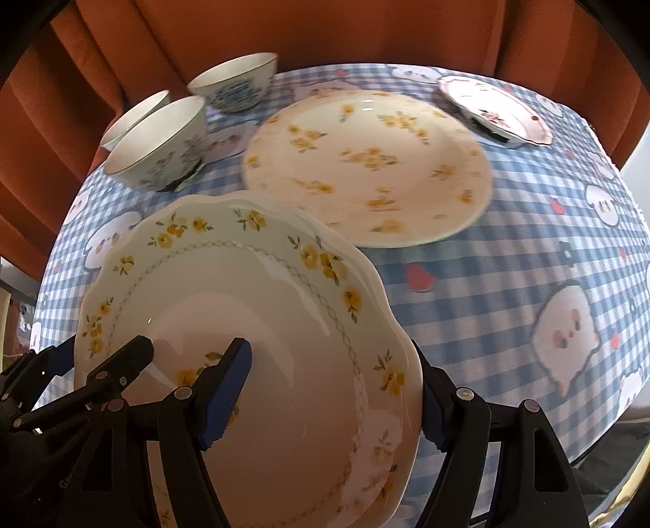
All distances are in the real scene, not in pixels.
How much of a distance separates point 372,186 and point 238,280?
0.414 feet

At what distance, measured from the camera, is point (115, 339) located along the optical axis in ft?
0.396

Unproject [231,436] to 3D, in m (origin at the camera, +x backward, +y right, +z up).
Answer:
(-0.109, -0.050, -0.085)

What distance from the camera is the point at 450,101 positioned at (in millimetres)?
258

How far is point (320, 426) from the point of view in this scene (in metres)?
0.102

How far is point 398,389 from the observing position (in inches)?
3.30

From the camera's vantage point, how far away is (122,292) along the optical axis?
0.126 m

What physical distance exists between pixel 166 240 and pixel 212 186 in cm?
11.3

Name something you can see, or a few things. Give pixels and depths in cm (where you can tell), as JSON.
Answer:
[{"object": "orange curtain", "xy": [365, 29]}, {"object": "small pink-rimmed plate", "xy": [495, 109], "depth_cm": 23.9}]

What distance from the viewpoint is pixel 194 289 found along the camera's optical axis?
0.133 m

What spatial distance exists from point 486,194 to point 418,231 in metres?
0.070

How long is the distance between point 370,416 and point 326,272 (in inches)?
2.53

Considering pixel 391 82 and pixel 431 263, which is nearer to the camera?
pixel 431 263

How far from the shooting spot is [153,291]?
0.131 m

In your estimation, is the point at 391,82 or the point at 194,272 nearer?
the point at 194,272

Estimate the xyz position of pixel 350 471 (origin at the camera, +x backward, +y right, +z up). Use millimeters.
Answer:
(-85, 12, -84)

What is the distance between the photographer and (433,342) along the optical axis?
14.2cm

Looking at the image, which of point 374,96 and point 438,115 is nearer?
point 438,115
